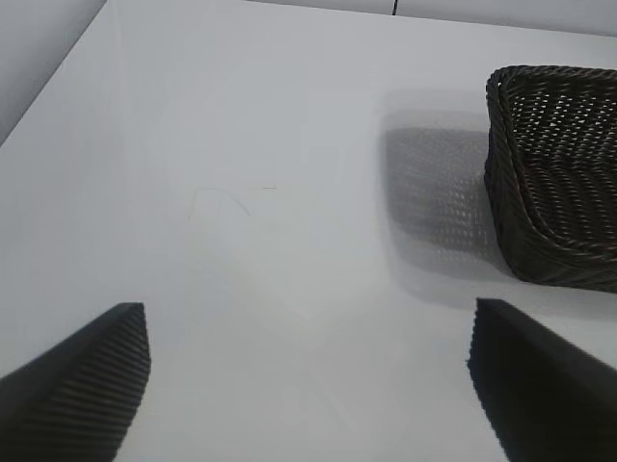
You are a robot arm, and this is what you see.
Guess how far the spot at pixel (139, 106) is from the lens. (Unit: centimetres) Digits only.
52
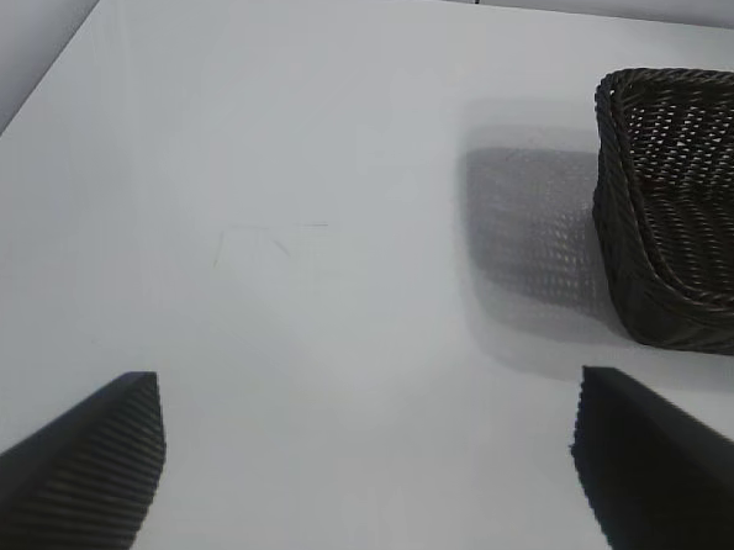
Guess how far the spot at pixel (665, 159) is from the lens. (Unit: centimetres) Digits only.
47
